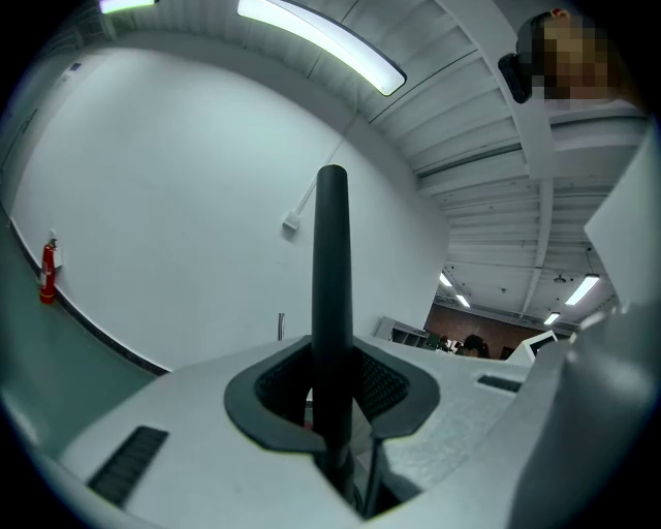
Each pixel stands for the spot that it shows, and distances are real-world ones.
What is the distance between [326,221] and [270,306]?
93.8 centimetres

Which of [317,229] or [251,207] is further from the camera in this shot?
[251,207]

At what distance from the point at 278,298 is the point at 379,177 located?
4.353ft

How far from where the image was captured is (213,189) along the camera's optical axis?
2.327ft

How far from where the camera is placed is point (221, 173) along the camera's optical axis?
71.9cm

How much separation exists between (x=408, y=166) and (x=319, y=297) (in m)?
2.031

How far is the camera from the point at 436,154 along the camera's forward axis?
120.8 cm

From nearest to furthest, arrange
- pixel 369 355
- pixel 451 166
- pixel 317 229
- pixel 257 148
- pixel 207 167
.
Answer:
pixel 369 355 < pixel 317 229 < pixel 207 167 < pixel 257 148 < pixel 451 166

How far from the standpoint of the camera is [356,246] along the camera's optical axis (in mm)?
1205

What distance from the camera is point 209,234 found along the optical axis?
28.40 inches

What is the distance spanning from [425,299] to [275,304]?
71.05 inches

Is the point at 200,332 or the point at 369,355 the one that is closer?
the point at 369,355

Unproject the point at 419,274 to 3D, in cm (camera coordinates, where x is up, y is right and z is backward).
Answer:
(-13.5, 105.6, -169.1)

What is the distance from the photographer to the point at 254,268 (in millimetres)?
857

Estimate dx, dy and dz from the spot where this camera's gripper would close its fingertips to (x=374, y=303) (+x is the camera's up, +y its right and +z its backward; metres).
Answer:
(-0.308, 0.387, -1.234)

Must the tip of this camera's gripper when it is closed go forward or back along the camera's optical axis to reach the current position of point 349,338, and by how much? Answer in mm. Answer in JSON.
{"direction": "back", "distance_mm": 19}

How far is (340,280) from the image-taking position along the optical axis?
0.312 feet

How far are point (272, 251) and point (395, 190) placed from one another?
1.291 meters

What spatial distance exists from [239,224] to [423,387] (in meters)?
0.972

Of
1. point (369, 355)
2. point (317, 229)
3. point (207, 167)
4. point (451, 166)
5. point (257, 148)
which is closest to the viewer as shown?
point (369, 355)

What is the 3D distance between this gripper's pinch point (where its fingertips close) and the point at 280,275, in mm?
882

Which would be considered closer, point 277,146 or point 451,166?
point 277,146

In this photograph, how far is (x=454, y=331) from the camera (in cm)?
541.0

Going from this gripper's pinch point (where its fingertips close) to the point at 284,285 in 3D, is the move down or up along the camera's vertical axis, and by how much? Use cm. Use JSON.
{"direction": "down", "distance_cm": 9.0}

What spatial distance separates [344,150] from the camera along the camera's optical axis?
3.611 ft

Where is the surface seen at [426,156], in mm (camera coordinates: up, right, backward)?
(1117, 1003, -1297)

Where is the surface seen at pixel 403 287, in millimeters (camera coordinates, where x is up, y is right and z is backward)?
(-261, 766, -1539)
